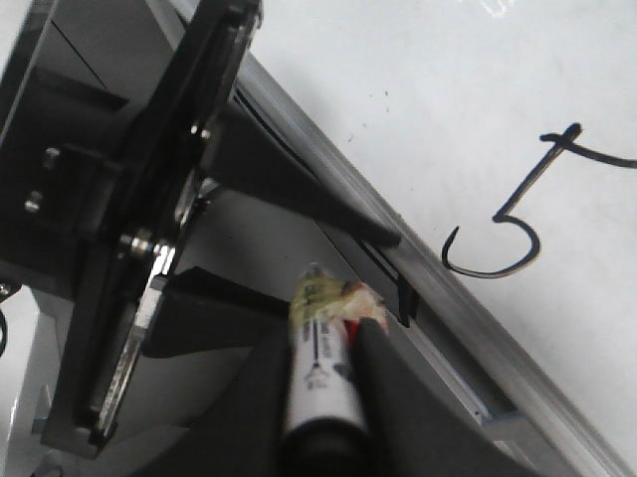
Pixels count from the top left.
Operator: So how far away from us is the surface at (x=380, y=201) in this picture?
Robot: 24.9cm.
Operator: Depth estimate for the surface at (x=528, y=323), please.
Robot: 20.7cm.
Operator: Looking at this photo, what's the depth of the surface at (x=367, y=22)?
Robot: 23.6cm.
Operator: Need the farther of the surface at (x=241, y=397) and the surface at (x=287, y=201) from the camera.
Robot: The surface at (x=287, y=201).
Operator: Measure how much further back the surface at (x=520, y=111) is relative to the surface at (x=21, y=51).
Robot: 4.9cm.
Operator: Determine the distance from the surface at (x=367, y=22) to the surface at (x=520, y=111).
Robot: 8.8cm.
